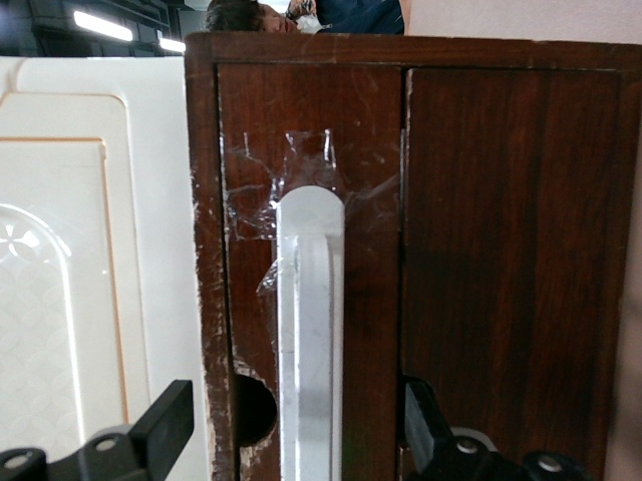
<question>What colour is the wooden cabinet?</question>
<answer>Dark reddish brown</answer>
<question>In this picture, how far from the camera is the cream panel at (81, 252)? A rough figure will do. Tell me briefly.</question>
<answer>Roughly 7 inches.</answer>
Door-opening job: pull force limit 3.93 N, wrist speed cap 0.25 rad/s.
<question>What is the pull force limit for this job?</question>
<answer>The pull force limit is 3.93 N.</answer>
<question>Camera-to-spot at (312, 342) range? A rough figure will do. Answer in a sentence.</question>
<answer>The spot at (312, 342) sits about 6 inches away.</answer>
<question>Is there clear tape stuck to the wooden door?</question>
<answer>Yes, clear tape is stuck to the door around the top of the white bar.</answer>
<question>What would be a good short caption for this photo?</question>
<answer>Gripper facing a taped-on cabinet handle</answer>
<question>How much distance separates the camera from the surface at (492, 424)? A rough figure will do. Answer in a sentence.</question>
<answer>It's roughly 8 inches from the lens.</answer>
